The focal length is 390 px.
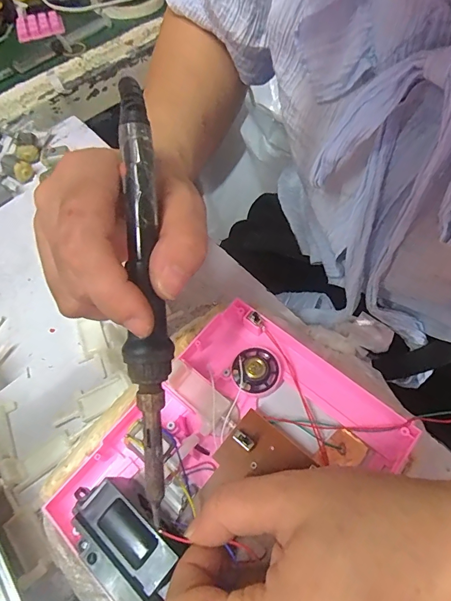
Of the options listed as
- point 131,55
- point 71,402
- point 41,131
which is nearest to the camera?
point 71,402

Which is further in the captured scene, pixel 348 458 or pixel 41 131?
pixel 41 131

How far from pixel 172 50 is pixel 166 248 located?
9.19 inches

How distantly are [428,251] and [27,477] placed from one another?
287 millimetres

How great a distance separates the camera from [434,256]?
23.2 cm

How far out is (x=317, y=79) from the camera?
0.225 m

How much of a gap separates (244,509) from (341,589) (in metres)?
0.046

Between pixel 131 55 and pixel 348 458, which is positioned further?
pixel 131 55

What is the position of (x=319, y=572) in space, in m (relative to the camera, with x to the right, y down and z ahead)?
(0.030, 0.086, 0.123)

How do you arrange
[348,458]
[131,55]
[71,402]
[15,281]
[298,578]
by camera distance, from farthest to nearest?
[131,55]
[15,281]
[71,402]
[348,458]
[298,578]

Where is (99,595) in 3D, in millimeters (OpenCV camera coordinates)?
(-64, 150, 196)

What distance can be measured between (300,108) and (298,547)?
241 mm

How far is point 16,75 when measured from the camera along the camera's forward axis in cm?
45.5

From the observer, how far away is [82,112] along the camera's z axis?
17.81 inches

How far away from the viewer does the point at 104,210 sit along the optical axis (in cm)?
15.6

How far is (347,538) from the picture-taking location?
0.127 m

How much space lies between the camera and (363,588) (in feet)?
0.391

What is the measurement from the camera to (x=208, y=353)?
0.823 feet

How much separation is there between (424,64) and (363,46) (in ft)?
0.142

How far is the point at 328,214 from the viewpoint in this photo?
286 millimetres

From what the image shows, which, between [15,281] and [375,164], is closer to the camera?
[375,164]

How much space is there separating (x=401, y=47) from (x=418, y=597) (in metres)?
0.225

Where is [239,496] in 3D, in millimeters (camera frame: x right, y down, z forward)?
(6, 82, 161)
